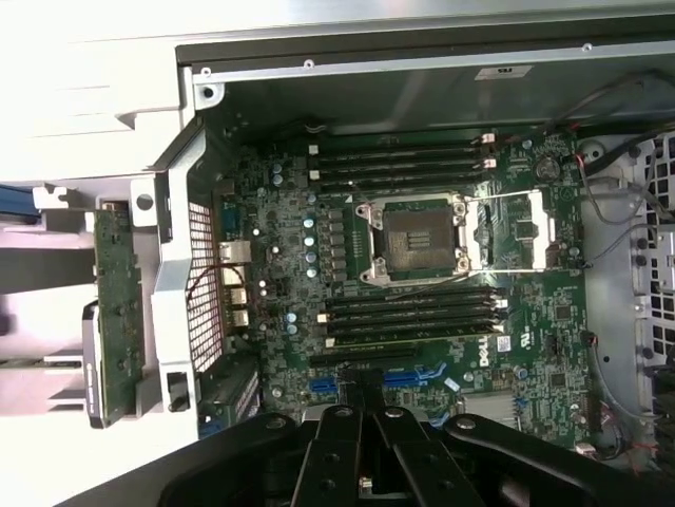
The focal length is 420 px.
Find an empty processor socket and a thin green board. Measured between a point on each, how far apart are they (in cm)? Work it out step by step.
Empty processor socket: pixel (411, 238), depth ≈ 34.9 cm
Thin green board: pixel (117, 306), depth ≈ 30.6 cm
Gap in the image plane ≈ 23.1 cm
Depth gap = 34.9 − 30.6 = 4.3 cm
Distance = √(gap in the image plane² + depth gap²) = √(23.1² + 4.3²) = 23.5 cm
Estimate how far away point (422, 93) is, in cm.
26.4
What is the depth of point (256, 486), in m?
0.095
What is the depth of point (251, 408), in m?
0.311
